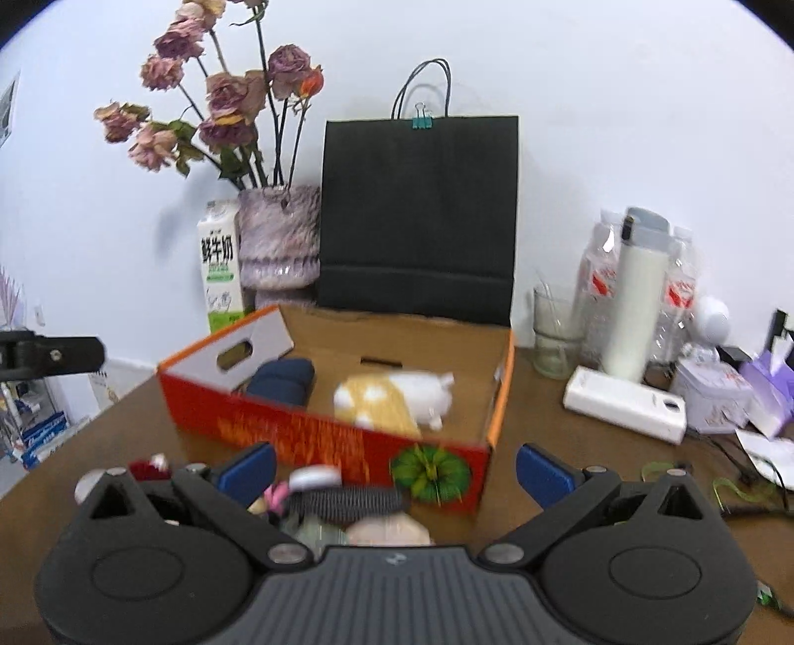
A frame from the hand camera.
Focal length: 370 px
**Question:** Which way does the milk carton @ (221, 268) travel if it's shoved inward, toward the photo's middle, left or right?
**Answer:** right

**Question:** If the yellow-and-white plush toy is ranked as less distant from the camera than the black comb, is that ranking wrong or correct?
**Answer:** wrong

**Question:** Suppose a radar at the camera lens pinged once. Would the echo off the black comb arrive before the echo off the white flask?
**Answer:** yes

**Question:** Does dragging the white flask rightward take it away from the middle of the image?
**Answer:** yes

